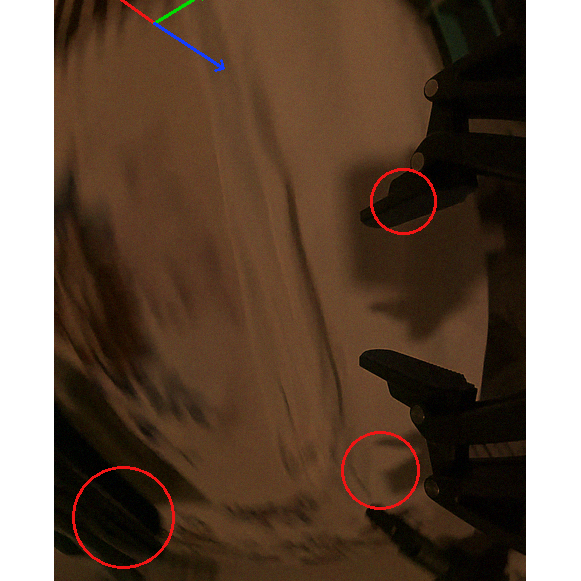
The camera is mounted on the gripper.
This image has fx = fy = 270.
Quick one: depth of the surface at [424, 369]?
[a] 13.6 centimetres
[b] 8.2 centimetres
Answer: b
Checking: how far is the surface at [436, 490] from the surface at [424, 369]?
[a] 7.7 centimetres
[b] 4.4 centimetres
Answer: b
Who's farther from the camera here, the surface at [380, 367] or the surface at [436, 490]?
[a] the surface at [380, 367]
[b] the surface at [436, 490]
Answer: a
